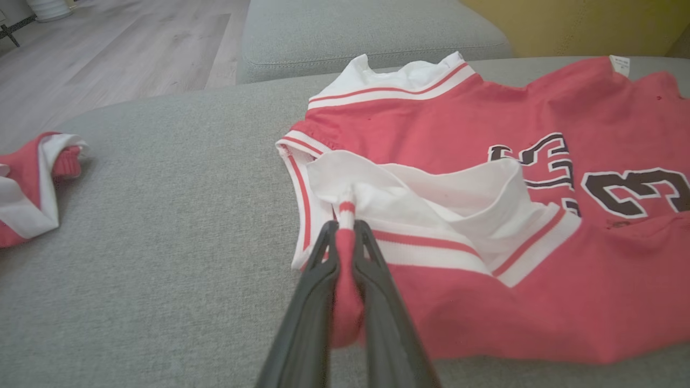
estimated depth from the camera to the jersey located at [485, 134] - 8.3 inches
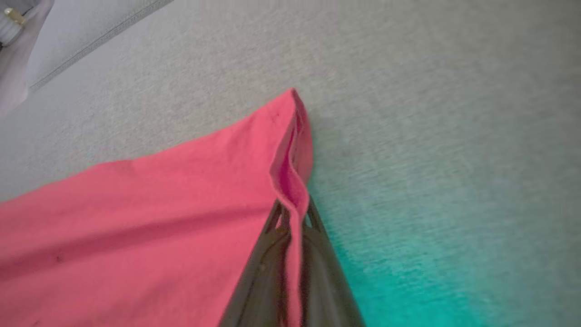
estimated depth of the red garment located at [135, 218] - 4.7 inches
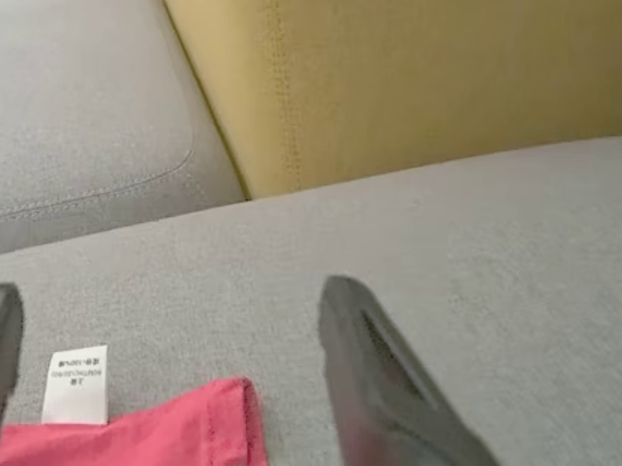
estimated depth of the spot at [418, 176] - 19.6 inches
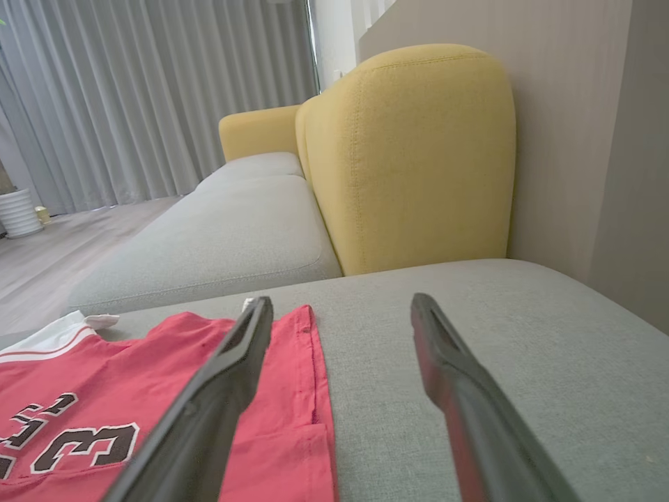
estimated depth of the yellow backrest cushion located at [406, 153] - 22.1 inches
